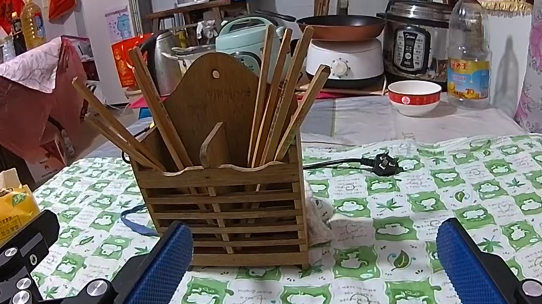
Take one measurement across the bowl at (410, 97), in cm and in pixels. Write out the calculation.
Actual size ≈ 10.9 cm
Edge pixels: (389, 98), (440, 98)
Size in pixels = 440 − 389 = 51 px
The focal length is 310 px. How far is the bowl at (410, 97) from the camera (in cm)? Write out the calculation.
Distance = focal length × actual size / size in pixels = 310 × 10.9 / 51 = 66.3 cm
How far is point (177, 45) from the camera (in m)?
0.959
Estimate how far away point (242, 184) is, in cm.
23.8
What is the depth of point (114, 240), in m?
0.308
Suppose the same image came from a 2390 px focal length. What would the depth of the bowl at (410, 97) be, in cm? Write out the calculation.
Distance = focal length × actual size / size in pixels = 2390 × 10.9 / 51 = 510.8 cm
